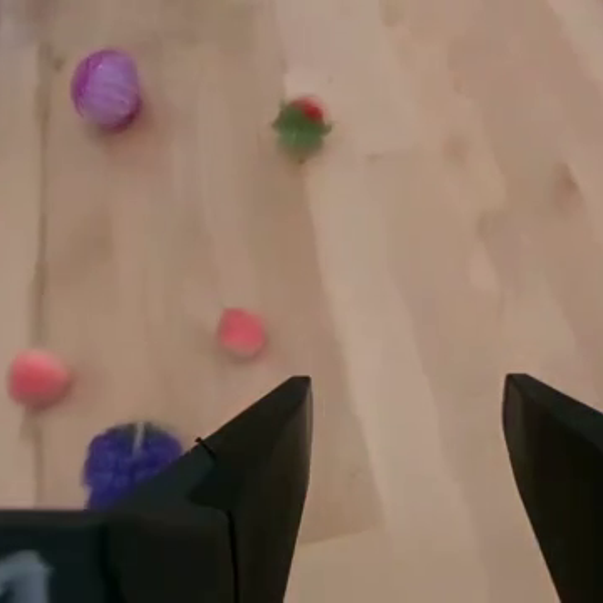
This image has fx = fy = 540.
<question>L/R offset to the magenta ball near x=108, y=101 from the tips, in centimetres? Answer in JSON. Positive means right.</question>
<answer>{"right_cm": -19.2}</answer>
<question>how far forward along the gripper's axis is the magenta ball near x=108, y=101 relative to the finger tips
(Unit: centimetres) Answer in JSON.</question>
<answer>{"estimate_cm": 32.5}</answer>
